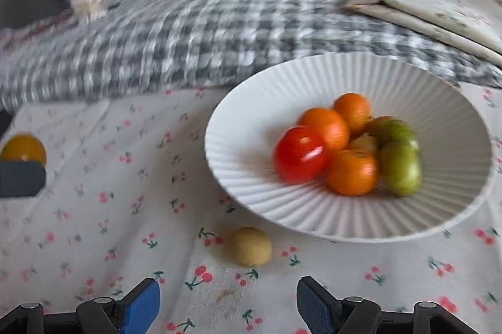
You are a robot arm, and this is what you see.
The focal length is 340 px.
Operator: Of two statements, 'the cherry-print cloth at (132, 204) is left of the centre' and 'the cherry-print cloth at (132, 204) is right of the centre', which is false, the first or the second?
Robot: The second.
Operator: If one person said the red tomato at (301, 156) is left of the oval green fruit at (401, 170) and another said the oval green fruit at (401, 170) is left of the red tomato at (301, 156), which claim would be right, the second claim or the first claim?
Robot: The first claim.
Operator: Tap the oval green fruit at (401, 170) on its side nearest the red tomato at (301, 156). Does it scoot right or left as the camera sees it?
Robot: Right.
